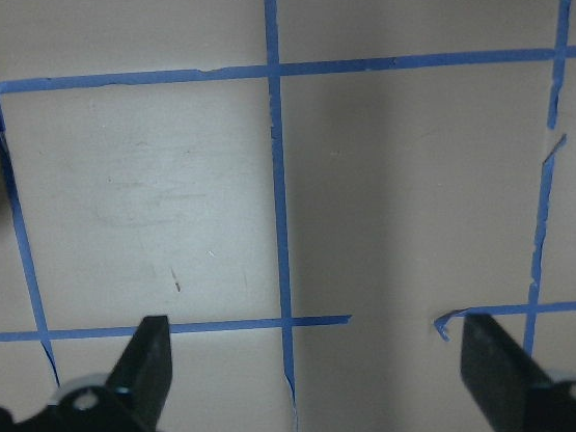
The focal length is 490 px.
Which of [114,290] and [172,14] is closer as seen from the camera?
[172,14]

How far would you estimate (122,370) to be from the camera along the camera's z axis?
0.113 m

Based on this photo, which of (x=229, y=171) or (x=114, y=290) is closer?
(x=229, y=171)

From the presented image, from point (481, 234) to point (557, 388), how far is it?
373mm

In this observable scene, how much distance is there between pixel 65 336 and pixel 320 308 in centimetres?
25.5

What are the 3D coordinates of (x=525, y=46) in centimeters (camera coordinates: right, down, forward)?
(19.8, -14.2, 40.5)

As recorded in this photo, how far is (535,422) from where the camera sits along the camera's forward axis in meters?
0.092

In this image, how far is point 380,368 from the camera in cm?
50.1

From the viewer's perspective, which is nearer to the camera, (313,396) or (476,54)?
(476,54)

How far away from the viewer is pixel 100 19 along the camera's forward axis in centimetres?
39.1

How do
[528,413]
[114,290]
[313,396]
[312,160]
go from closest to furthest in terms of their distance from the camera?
[528,413]
[312,160]
[114,290]
[313,396]

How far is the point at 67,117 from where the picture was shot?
1.363ft

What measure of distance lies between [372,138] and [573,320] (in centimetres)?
27.8

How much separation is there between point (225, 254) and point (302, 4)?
230 millimetres

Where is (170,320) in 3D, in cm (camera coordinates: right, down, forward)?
(-11.6, 10.3, 47.9)

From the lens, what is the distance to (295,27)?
39.7cm

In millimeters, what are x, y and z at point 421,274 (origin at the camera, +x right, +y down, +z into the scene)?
(128, 56, 469)

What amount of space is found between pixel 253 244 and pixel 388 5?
0.237m

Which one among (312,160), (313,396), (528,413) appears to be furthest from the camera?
(313,396)

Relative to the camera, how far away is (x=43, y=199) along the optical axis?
1.437 feet

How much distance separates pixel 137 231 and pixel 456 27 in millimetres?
330

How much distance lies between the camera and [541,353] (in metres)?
0.499

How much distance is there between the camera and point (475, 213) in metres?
0.451
